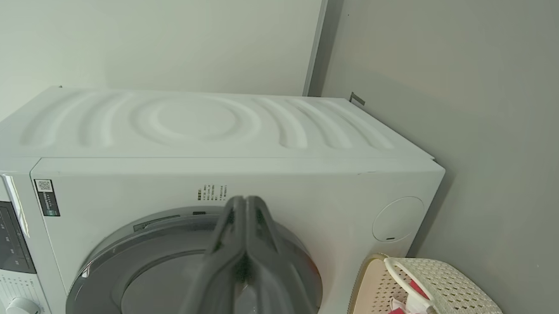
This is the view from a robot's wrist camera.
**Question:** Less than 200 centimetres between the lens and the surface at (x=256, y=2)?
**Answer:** Yes

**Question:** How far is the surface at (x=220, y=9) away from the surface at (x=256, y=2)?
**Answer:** 8.5 centimetres

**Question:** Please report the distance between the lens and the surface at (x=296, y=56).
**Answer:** 83.5 centimetres

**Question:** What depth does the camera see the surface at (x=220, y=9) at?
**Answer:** 73.8 centimetres

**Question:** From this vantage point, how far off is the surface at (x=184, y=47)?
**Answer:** 74.9 centimetres

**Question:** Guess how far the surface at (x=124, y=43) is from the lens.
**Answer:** 70.8 centimetres

